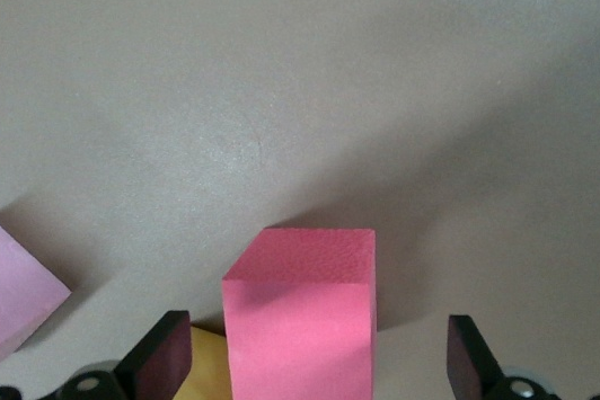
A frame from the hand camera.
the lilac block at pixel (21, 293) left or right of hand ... left
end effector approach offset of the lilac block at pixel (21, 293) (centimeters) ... 5.8
